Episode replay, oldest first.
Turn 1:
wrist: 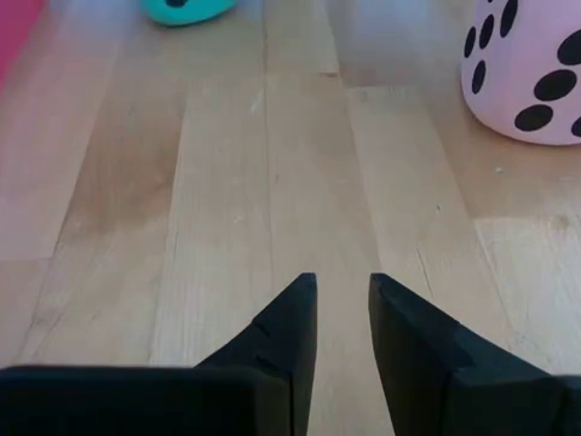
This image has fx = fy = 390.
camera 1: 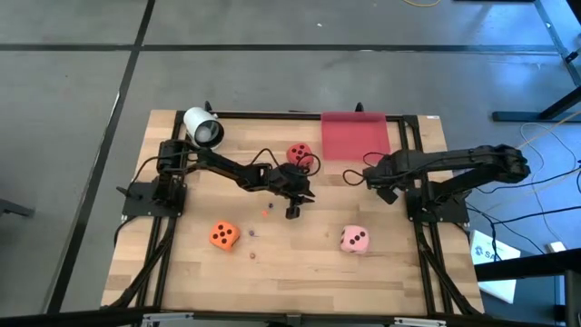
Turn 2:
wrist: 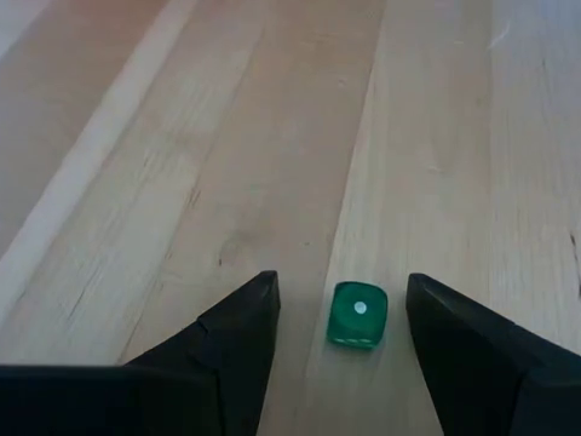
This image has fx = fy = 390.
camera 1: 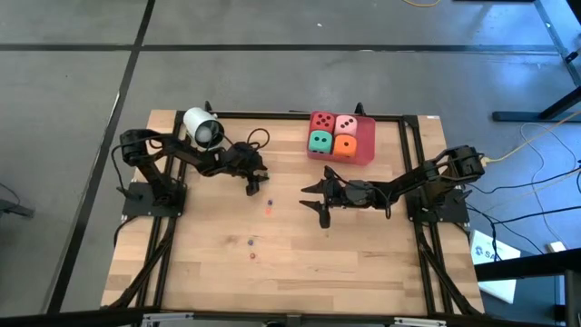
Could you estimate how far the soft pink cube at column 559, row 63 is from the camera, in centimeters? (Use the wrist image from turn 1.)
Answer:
about 16.5 cm
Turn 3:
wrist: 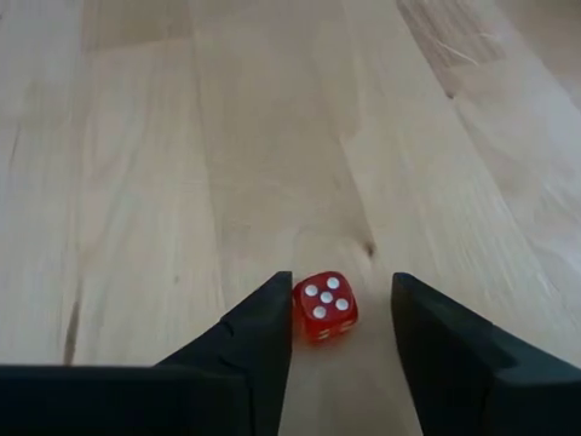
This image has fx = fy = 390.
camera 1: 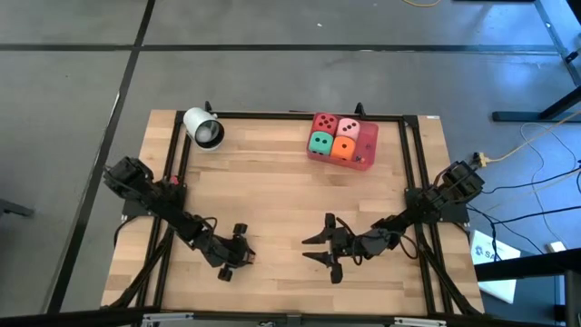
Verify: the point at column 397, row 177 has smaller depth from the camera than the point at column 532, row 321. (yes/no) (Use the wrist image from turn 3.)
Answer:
no
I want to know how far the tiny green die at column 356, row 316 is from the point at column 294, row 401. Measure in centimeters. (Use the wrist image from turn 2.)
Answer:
about 2.7 cm
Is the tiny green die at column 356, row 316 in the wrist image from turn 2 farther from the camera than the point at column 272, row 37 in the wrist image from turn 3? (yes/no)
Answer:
no
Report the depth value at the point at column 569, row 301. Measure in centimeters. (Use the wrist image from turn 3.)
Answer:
about 12.6 cm
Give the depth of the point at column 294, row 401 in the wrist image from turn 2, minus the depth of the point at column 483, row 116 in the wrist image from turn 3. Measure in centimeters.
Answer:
-6.6 cm
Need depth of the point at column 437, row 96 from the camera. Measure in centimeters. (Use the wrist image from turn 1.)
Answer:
about 22.4 cm
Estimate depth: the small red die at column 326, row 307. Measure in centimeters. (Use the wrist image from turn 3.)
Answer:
about 11.4 cm
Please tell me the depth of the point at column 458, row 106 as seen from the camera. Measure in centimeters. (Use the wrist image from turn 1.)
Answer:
about 21.9 cm
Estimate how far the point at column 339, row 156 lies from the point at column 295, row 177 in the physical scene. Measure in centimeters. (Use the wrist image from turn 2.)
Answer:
about 1.6 cm
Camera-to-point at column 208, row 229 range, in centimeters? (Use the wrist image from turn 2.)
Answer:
about 11.7 cm
